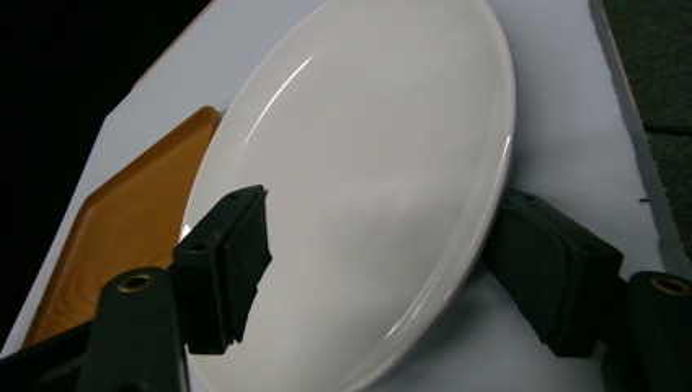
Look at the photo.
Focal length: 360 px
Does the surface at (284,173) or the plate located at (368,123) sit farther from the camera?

surface at (284,173)

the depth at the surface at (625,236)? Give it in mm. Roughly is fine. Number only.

85

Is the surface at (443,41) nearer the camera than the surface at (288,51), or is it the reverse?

surface at (443,41)

